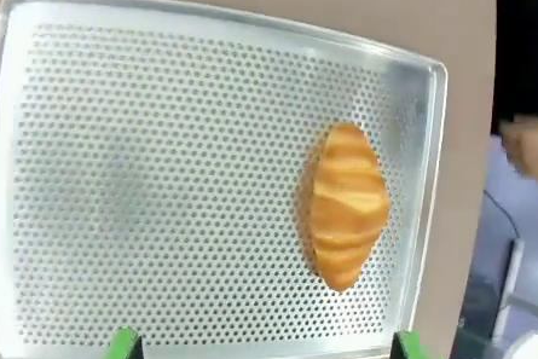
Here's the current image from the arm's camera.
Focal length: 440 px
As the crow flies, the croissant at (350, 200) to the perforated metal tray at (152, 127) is 0.16 metres.
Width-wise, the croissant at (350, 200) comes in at 0.06 metres.
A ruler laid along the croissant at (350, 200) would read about 0.14 metres.
